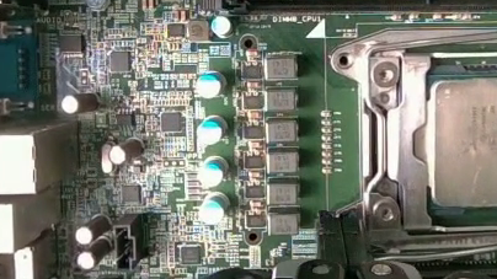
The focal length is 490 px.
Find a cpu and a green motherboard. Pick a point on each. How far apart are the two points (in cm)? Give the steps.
Cpu: at (489, 143), depth: about 16.3 cm
Green motherboard: at (159, 76), depth: about 16.6 cm
Difference in the image plane: about 11.4 cm
Depth difference = 16.6 - 16.3 = 0.3 cm
Total distance = sqrt(difference in the image plane^2 + depth difference^2) = sqrt(11.4^2 + 0.3^2) = 11.4 cm
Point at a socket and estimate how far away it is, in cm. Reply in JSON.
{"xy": [381, 138], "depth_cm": 16.4}
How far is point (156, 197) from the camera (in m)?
0.168
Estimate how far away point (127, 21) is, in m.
0.166
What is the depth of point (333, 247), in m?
0.133
